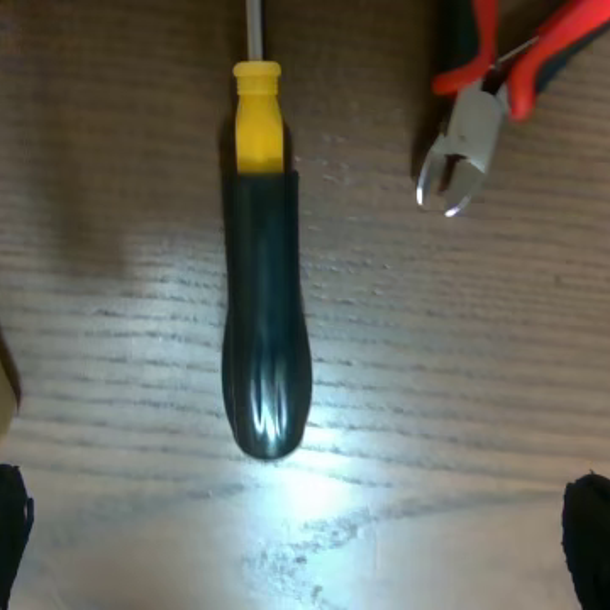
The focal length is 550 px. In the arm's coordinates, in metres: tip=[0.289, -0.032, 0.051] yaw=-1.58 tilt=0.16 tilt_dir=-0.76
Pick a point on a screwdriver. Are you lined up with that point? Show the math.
Screwdriver: at (266, 341)
Going straight down, the gripper lands at: (276, 386)
Gap right in the picture ≈ -0.002 m
Gap up in the picture ≈ 0.011 m
Picture right, in the arm's axes = (cos(yaw), sin(yaw)) = (cos(-1.58), sin(-1.58)) = (-0.009, -1.000)
Picture up, in the arm's axes = (-sin(yaw), cos(yaw)) = (1.000, -0.009)
Move = gap right × picture right + gap up × picture up = -0.002 × (-0.009, -1.000) + 0.011 × (1.000, -0.009) = (0.011, 0.002) m
New position = tip + move = (0.289, -0.032) + (0.011, 0.002) = (0.300, -0.030) m
Distance to move = √(0.011² + 0.002²) = 0.011 m
Lined up (within 0.02 m)? 0.011 < 0.02, so yes
